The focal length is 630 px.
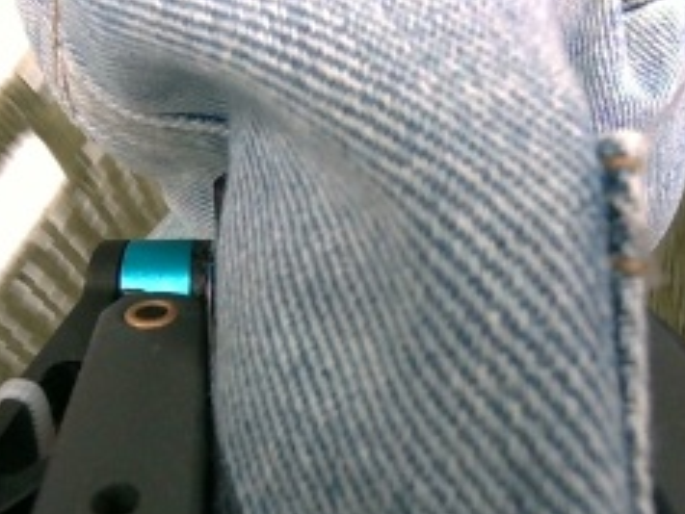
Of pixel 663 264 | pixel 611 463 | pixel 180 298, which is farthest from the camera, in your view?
pixel 663 264

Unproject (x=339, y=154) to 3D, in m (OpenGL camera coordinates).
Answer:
(0.000, 0.010, -0.064)

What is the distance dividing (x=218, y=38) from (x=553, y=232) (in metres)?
0.041

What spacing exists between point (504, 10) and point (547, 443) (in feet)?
0.139

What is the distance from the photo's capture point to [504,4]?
0.066m

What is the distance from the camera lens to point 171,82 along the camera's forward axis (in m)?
0.079

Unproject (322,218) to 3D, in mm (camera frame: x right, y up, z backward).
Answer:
(-2, 4, -66)

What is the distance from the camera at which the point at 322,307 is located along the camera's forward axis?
64 millimetres

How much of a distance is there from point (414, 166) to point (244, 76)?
22mm

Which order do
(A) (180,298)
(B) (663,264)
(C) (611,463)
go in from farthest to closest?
1. (B) (663,264)
2. (A) (180,298)
3. (C) (611,463)

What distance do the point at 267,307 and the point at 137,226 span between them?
22.6 cm

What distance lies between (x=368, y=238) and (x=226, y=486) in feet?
0.096

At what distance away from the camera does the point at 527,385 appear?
0.056 meters

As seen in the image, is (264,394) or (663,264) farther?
(663,264)

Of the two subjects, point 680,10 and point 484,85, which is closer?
point 484,85

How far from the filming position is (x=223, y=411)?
67 millimetres

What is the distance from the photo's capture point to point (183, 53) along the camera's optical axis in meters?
0.072

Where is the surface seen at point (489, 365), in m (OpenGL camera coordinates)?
(0.013, -0.010, -0.057)

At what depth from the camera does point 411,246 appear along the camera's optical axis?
0.197ft

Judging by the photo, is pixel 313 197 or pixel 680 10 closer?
pixel 313 197

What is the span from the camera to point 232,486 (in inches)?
2.51

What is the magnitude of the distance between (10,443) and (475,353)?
0.058 meters

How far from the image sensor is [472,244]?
5.8cm
